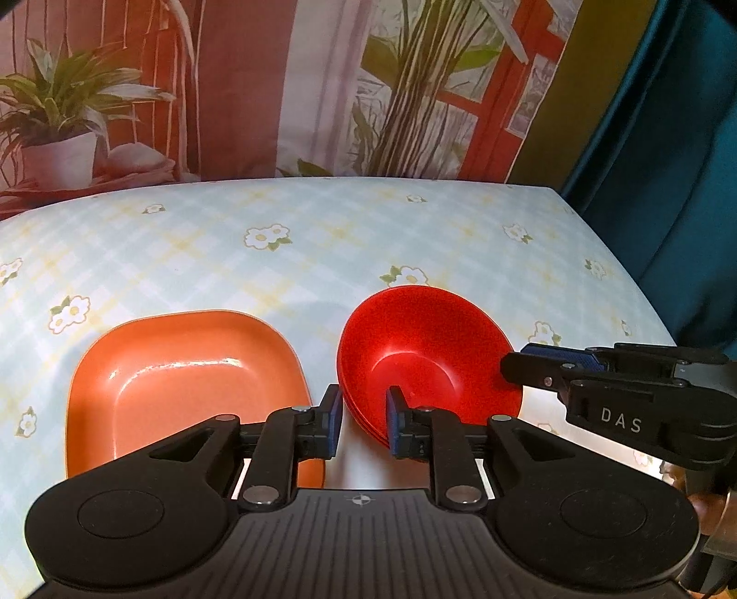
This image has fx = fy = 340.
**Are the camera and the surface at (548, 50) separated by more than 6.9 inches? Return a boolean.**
true

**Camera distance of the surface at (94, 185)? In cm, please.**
35.4 centimetres

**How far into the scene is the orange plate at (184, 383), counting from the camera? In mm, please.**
195 millimetres

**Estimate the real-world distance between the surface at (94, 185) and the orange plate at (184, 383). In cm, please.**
38.2 centimetres

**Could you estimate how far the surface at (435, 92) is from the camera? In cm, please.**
39.3 centimetres

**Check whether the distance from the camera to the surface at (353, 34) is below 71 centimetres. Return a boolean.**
true

